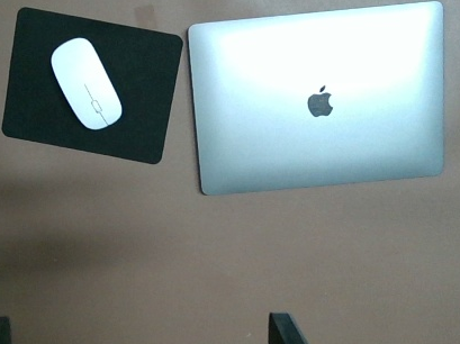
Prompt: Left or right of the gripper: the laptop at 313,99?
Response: right

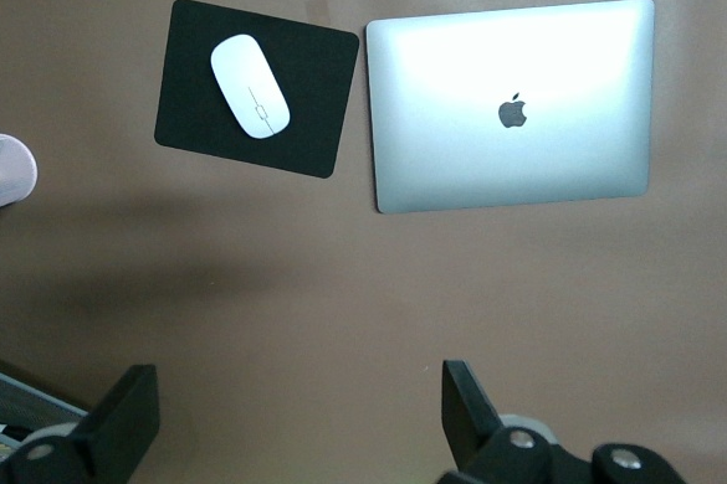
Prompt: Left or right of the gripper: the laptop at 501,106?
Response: right

